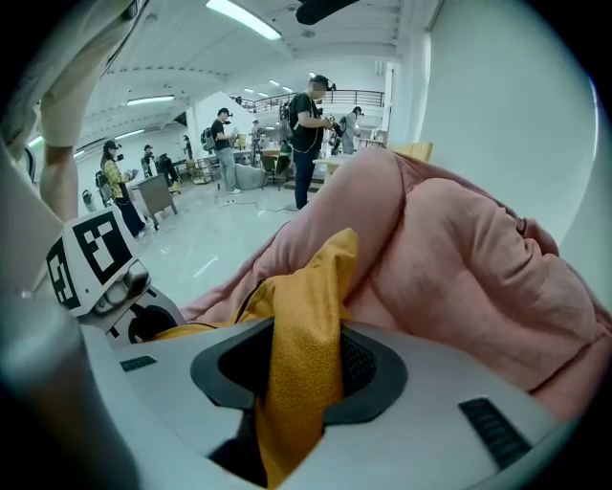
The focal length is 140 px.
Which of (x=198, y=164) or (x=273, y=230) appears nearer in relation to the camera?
(x=273, y=230)

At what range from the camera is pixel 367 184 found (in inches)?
8.52

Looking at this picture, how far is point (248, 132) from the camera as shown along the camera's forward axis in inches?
135.80

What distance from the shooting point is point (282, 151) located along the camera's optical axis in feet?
4.616

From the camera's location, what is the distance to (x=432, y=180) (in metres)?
0.172

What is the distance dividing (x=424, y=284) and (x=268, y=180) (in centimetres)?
323.7

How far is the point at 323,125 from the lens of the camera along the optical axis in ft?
3.800

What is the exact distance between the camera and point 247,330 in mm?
80

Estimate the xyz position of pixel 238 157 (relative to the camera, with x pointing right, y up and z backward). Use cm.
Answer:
(-167.5, 220.3, -311.9)

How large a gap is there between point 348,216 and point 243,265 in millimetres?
221

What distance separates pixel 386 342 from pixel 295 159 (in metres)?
1.642

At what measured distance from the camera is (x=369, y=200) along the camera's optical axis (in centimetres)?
21.6

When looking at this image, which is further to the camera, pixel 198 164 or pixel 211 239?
pixel 198 164

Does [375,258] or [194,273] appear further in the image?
[194,273]

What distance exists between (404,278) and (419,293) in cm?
2.9

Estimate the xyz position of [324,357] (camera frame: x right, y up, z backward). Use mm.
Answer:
(12, -67, -74)

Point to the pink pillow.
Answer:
(460,268)

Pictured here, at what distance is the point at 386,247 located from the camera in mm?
227
